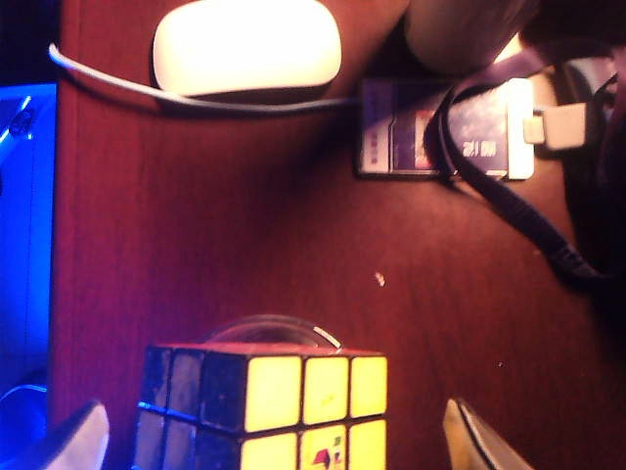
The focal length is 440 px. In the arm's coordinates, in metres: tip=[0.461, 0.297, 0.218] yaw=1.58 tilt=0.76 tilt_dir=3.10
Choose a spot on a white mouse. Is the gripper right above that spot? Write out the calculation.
White mouse: pixel (216, 46)
Going straight down, the gripper lands at: (280, 393)
Offset right in the image ≈ -0.050 m
Offset up in the image ≈ 0.180 m
Image right, in the arm's axes = (cos(yaw), sin(yaw)) = (cos(1.58), sin(1.58)) = (-0.009, 1.000)
Image up, in the arm's axes = (-sin(yaw), cos(yaw)) = (-1.000, -0.009)
Move = offset right × image right + offset up × image up = -0.050 × (-0.009, 1.000) + 0.180 × (-1.000, -0.009) = (-0.180, -0.052) m
New position = tip + move = (0.461, 0.297) + (-0.180, -0.052) = (0.281, 0.245) m
Length of the move = √((-0.180)² + (-0.052)²) = 0.187 m
Lined up (within 0.02 m)? 0.187 ≥ 0.02, so no
